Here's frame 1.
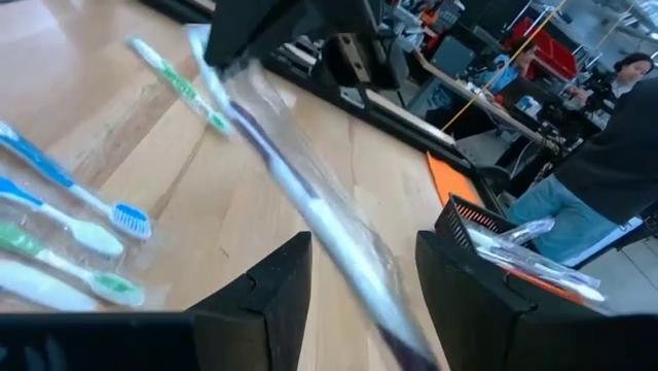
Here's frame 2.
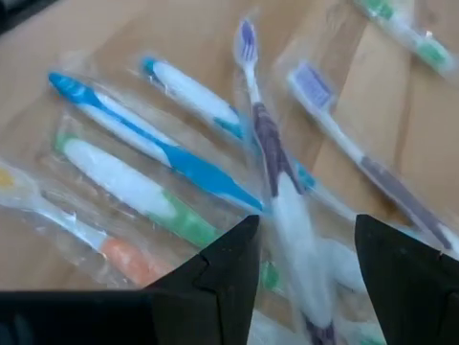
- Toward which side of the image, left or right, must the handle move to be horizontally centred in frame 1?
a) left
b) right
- b)
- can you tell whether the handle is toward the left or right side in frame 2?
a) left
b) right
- a)
